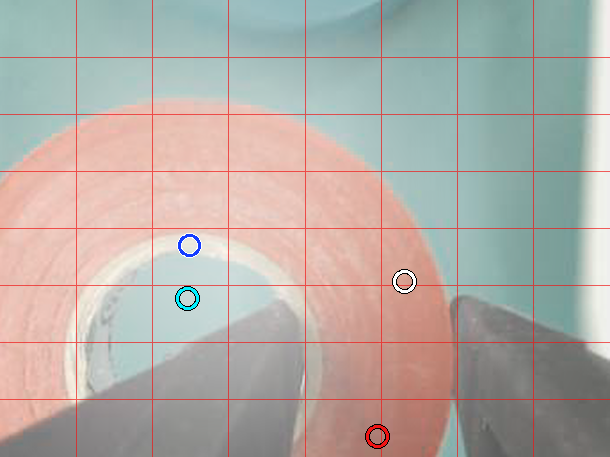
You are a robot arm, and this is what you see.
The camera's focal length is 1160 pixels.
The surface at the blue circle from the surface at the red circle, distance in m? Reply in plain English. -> The distance from the surface at the blue circle to the surface at the red circle is 0.038 metres.
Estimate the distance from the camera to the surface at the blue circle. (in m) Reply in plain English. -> The camera is separated from the surface at the blue circle by 0.164 metres.
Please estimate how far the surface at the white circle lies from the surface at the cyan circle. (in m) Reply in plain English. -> The real-world distance between the surface at the white circle and the surface at the cyan circle is approximately 0.086 metres.
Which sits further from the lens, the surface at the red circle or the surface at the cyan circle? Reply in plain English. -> Checking the surface at the cyan circle against the surface at the red circle, the farther from the camera turns out to be the surface at the cyan circle.
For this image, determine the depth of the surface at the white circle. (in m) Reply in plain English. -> In this image, the depth of the surface at the white circle is roughly 0.161 metres.
